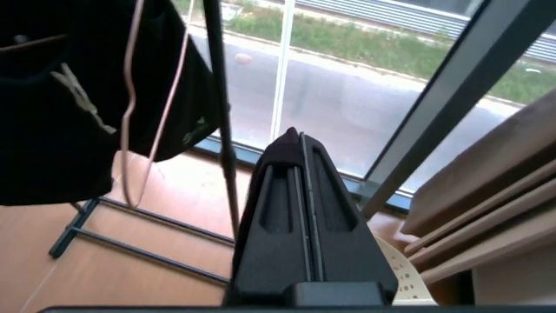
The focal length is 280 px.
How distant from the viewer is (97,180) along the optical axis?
2.213 ft

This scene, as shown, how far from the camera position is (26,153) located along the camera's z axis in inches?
20.02

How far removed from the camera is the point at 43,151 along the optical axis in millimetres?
522

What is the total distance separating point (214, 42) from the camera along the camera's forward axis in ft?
1.150

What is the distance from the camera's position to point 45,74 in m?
0.436

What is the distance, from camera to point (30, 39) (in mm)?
429
